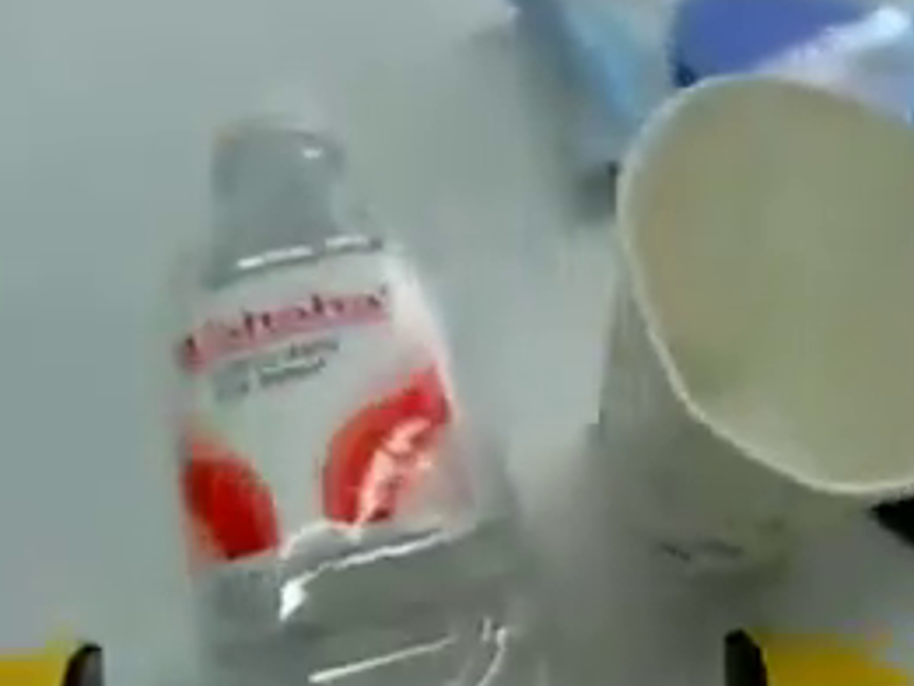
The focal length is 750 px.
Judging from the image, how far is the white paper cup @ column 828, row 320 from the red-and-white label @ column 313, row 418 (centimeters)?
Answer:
9.9
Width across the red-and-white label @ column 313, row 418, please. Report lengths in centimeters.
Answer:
4.2
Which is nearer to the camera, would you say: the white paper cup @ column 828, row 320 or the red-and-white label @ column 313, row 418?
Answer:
red-and-white label
